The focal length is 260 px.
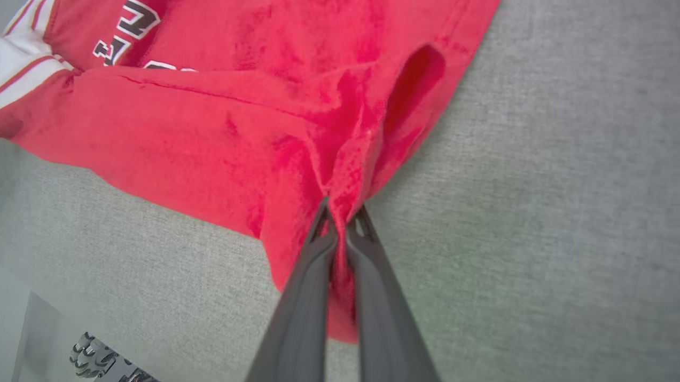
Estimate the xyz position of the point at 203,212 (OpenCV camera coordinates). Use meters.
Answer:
(-0.082, 0.013, 0.157)

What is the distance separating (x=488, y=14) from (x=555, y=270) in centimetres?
11.7

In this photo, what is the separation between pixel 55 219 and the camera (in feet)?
0.684

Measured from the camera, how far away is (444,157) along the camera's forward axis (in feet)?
0.393

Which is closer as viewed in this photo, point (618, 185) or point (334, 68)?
point (618, 185)

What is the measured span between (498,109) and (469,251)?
6.4 centimetres

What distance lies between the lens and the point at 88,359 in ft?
1.419

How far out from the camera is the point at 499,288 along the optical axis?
111 mm

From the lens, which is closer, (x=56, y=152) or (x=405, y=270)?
(x=405, y=270)

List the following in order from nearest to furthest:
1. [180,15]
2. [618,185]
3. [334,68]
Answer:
[618,185] < [334,68] < [180,15]

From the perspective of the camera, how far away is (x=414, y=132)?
12.0 centimetres

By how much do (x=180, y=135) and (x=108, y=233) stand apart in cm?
10.2

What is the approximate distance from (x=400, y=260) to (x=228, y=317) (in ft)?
0.352

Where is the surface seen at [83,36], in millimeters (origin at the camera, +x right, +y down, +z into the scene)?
(-222, -134, 211)

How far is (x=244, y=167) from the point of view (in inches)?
5.80

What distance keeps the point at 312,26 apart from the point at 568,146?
5.37 inches

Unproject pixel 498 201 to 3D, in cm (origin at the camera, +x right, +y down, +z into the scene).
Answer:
(6.8, 0.5, 11.3)

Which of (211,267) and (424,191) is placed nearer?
(424,191)

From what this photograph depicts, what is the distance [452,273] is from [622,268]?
6.5 cm

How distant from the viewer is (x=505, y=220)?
0.112m

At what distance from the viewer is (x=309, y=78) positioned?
0.452ft

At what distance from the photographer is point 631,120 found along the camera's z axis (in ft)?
0.333

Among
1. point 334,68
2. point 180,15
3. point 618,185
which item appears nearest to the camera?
point 618,185
